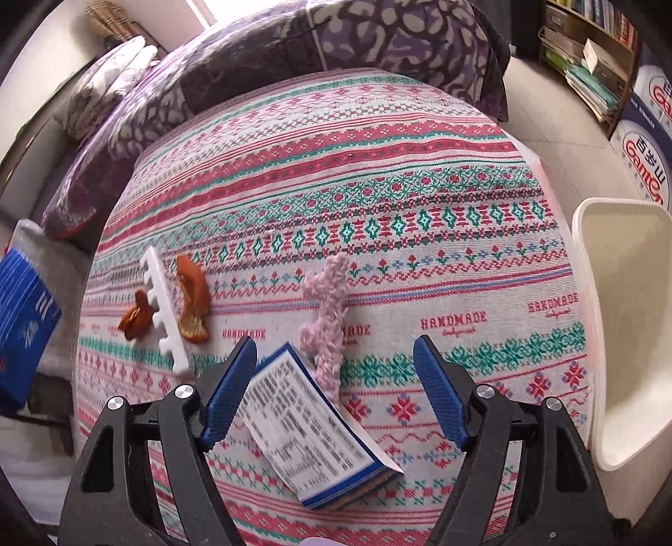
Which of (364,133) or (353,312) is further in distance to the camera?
(364,133)

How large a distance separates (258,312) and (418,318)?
106 mm

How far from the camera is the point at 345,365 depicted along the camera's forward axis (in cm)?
14.6

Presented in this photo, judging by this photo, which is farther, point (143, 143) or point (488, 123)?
point (143, 143)

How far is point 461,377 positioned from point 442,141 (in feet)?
0.588

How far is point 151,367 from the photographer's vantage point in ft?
0.611

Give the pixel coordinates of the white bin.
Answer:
(621,318)

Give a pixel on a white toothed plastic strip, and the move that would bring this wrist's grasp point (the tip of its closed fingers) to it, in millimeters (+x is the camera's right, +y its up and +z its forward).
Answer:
(161,306), offset (-152, 9, 57)

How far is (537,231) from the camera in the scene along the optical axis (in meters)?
0.134

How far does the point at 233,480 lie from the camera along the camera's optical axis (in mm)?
133

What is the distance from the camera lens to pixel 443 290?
143 mm

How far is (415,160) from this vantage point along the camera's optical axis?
7.01 inches

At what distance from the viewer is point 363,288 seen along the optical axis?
0.160 m

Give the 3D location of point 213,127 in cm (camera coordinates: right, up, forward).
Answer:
(-16.7, 20.2, 28.4)

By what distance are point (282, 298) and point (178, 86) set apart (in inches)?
18.40

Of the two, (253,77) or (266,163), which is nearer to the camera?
(266,163)

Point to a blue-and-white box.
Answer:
(311,424)

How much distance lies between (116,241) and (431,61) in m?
0.540

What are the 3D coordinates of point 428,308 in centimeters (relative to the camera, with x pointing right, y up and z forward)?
(5.4, -2.0, 14.3)

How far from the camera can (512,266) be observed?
0.443 ft
